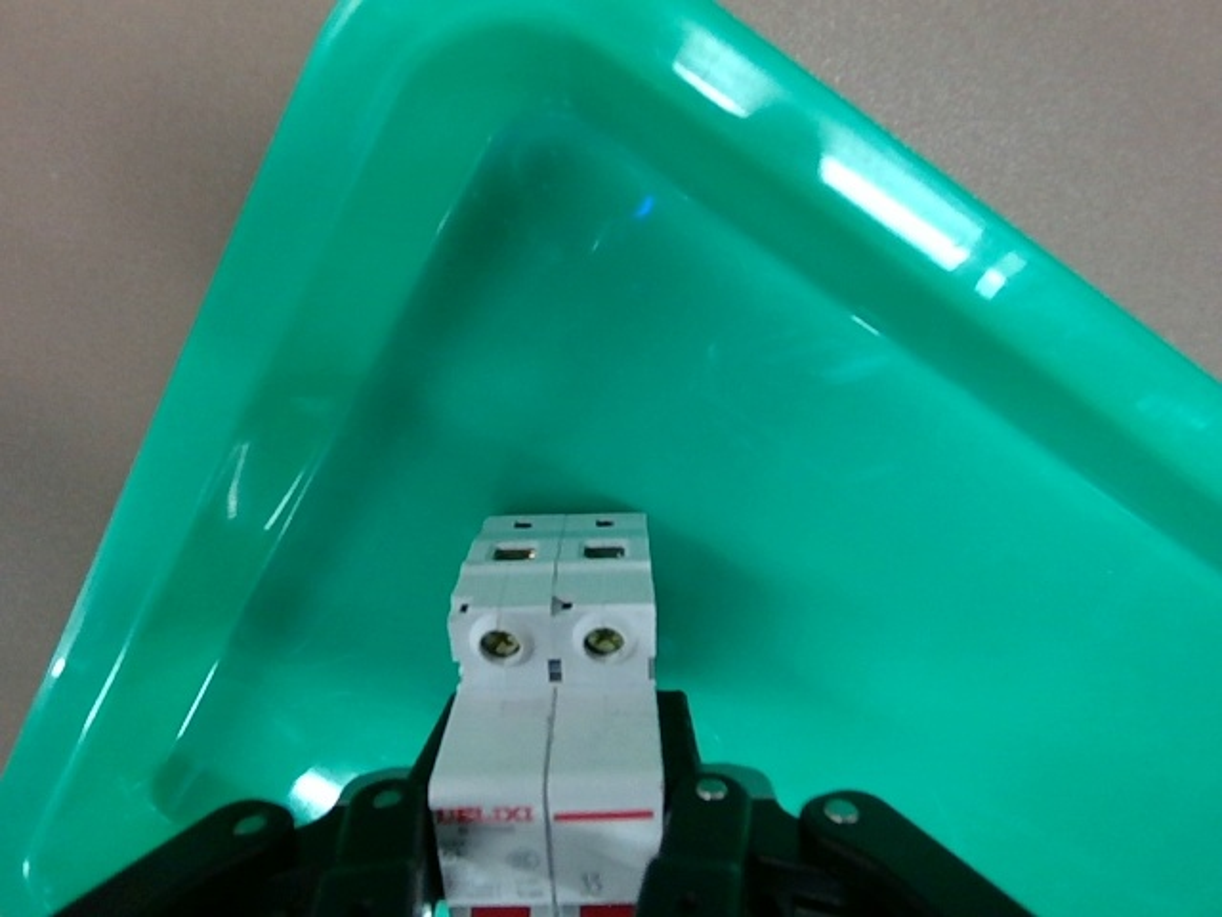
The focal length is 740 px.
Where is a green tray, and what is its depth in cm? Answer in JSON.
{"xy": [566, 256], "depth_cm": 14.6}
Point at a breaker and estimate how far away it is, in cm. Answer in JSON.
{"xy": [545, 788], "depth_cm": 11.0}
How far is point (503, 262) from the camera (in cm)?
14.7
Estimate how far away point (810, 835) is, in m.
0.106
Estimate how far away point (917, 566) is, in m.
0.165
